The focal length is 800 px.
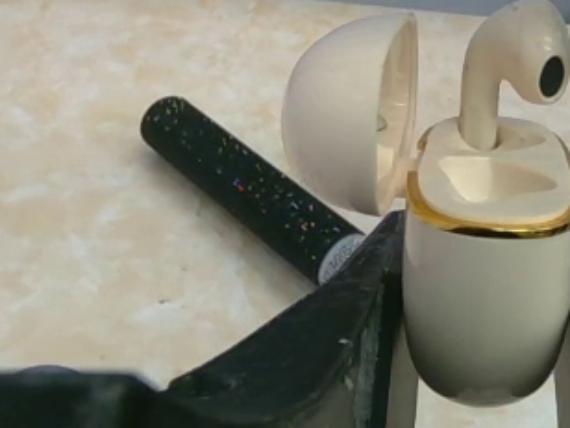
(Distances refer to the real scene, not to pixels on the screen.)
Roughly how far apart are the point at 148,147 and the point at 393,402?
502 millimetres

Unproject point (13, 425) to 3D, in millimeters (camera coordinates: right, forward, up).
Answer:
(-11, 38, -9)

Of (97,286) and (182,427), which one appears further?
(97,286)

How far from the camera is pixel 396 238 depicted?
127 millimetres

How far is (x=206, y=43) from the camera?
68.9 cm

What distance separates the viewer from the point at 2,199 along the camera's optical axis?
549mm

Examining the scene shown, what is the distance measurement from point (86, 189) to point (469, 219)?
0.48m

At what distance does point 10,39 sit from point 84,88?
0.10 metres

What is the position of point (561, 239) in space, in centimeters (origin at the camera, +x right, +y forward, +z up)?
(3.4, 9.5, -0.3)

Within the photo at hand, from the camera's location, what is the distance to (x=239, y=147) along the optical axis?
0.52m

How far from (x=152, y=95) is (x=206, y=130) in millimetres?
112

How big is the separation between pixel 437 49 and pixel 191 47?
205 mm

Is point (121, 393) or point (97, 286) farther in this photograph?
point (97, 286)

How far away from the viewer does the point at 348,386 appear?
7.9cm

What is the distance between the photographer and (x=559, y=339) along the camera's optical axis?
0.330 feet

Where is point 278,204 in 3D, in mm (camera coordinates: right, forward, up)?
(-2, 482, 6)

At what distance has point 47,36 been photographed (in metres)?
0.70

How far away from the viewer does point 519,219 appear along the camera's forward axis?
0.09 meters

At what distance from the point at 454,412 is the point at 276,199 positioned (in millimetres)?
160

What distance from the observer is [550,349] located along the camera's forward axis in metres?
0.10
